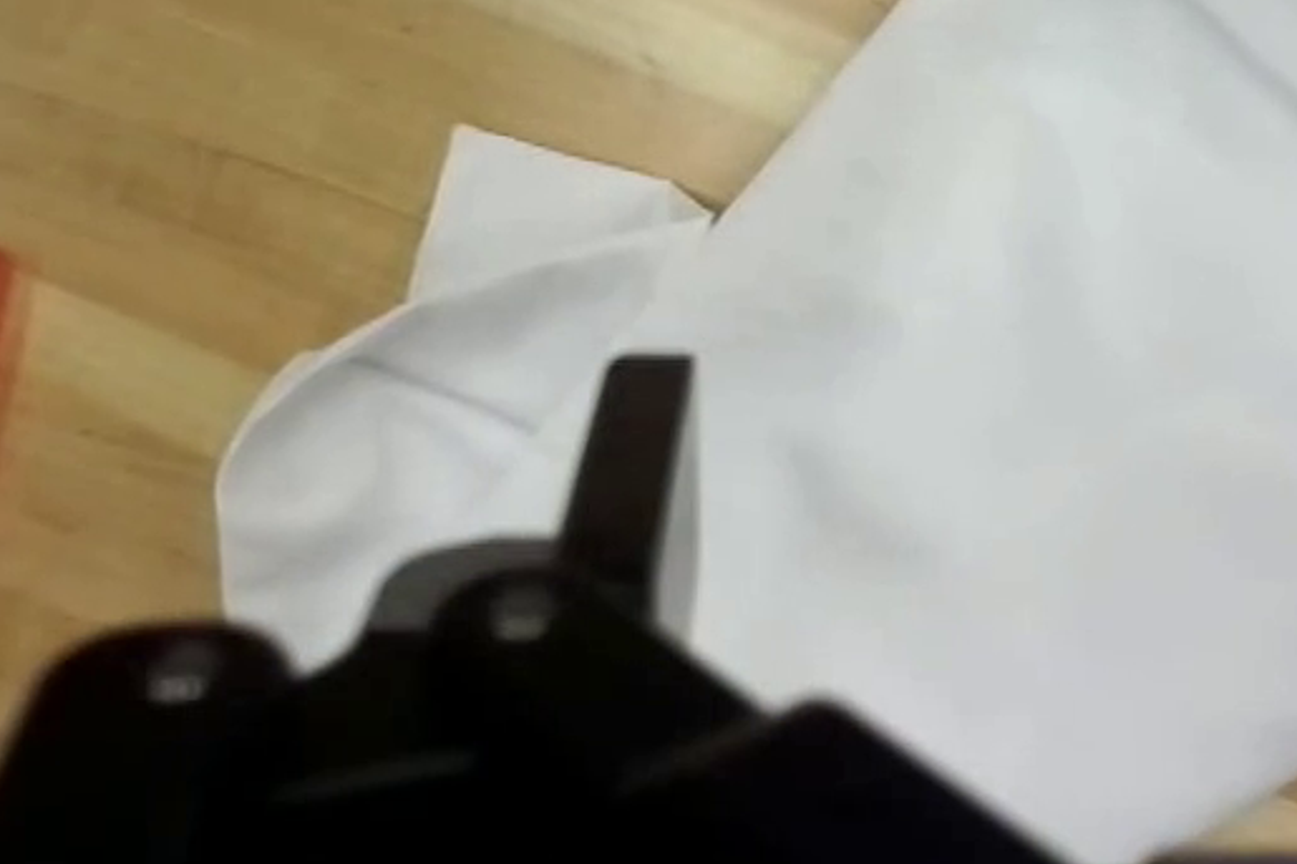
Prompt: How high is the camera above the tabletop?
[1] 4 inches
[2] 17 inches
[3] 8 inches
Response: 2

